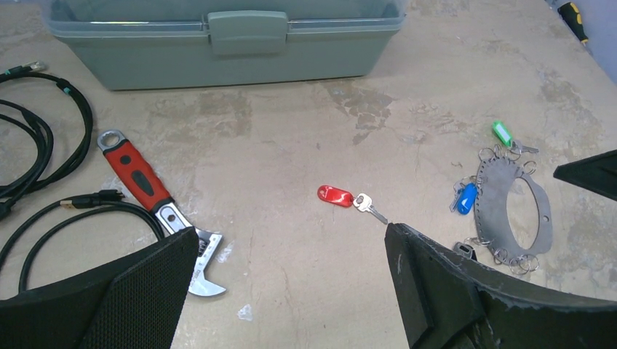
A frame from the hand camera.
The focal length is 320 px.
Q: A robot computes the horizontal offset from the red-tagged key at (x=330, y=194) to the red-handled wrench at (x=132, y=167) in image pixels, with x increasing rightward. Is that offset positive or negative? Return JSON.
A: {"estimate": "negative"}
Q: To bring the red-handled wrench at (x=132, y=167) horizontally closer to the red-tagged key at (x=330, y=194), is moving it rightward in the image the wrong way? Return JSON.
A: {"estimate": "no"}
